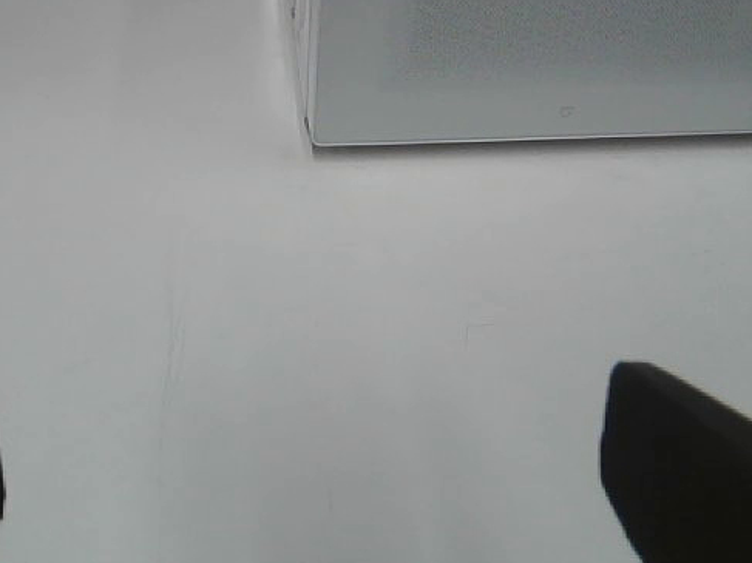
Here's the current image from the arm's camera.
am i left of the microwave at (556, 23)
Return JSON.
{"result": true}
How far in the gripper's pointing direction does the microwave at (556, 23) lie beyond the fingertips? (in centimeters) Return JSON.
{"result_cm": 39.3}
